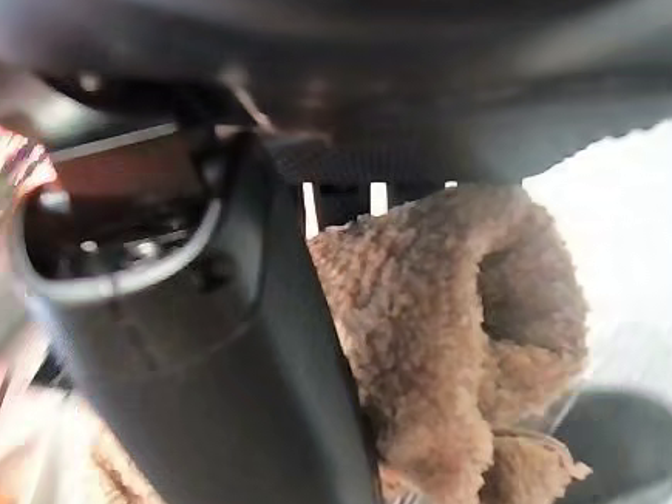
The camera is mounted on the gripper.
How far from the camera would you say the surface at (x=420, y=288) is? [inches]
3in
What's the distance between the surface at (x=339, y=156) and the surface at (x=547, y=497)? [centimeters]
7cm
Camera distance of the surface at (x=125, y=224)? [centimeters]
6cm
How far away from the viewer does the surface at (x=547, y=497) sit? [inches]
3in
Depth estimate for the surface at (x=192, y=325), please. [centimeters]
6cm
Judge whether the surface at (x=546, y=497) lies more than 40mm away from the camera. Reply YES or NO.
YES
